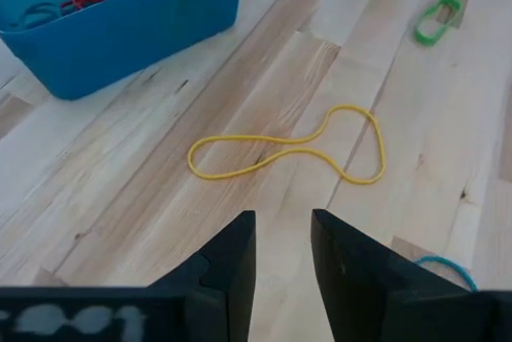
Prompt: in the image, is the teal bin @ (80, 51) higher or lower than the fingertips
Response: higher

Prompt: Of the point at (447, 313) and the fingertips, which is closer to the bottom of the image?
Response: the point at (447, 313)

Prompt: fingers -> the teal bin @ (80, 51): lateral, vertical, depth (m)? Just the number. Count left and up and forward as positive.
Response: 0.127, 0.051, 0.138

